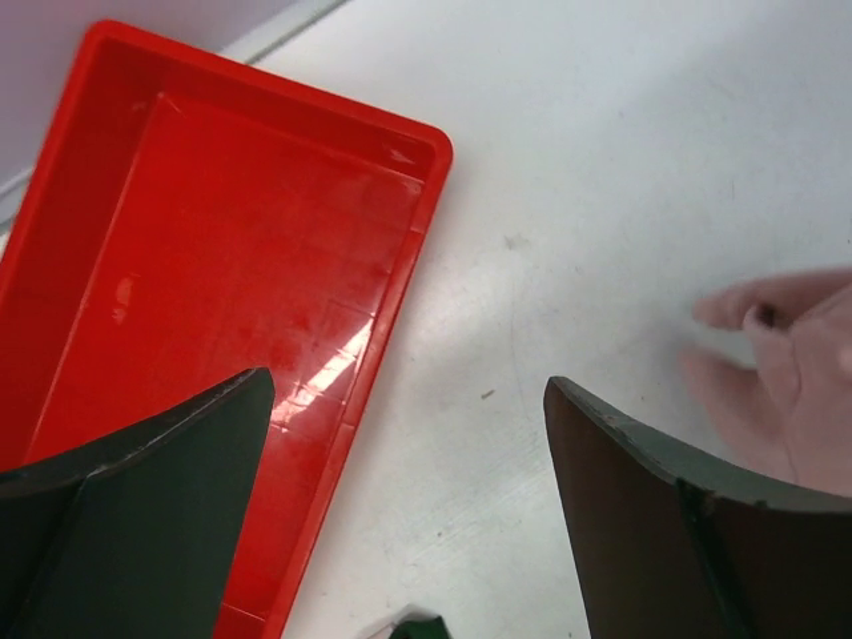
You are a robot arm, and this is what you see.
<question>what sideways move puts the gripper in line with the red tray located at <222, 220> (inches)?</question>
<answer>My estimate is 6.8 inches left.</answer>
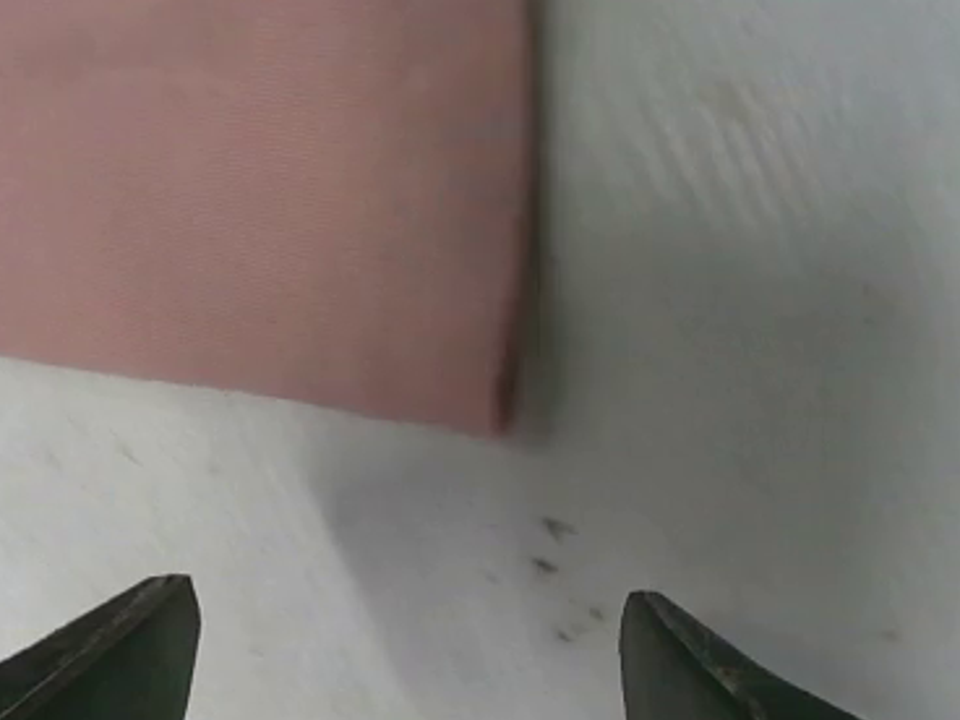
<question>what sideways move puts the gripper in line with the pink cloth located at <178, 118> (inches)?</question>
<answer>My estimate is 1.5 inches left.</answer>
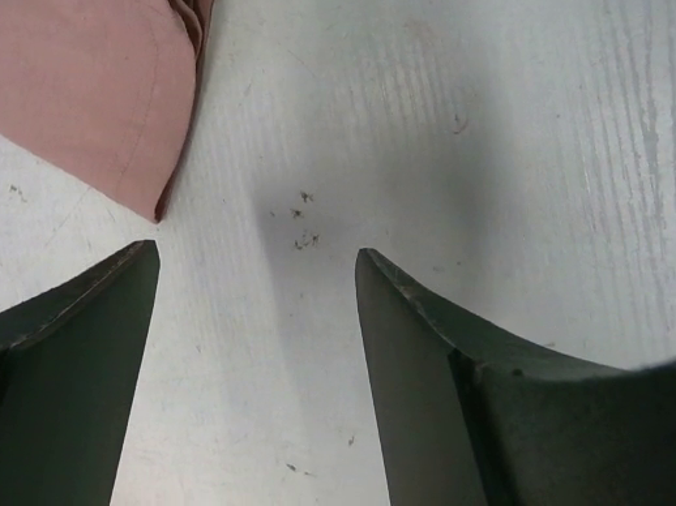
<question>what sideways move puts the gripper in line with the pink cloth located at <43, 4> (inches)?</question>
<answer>My estimate is 3.8 inches left.</answer>
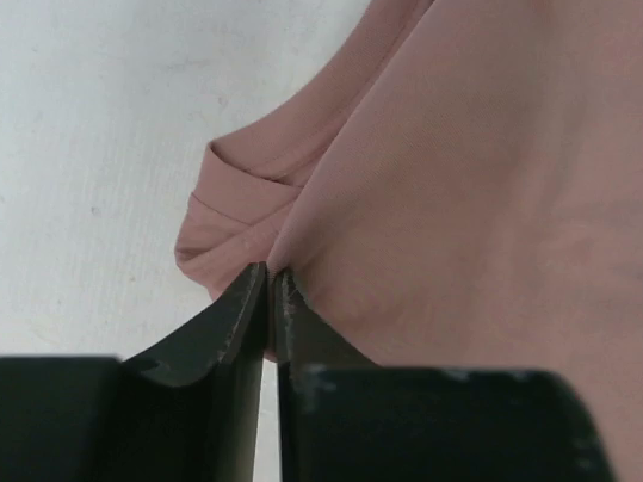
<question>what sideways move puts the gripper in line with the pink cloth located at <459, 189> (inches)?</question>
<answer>My estimate is 2.9 inches right.</answer>
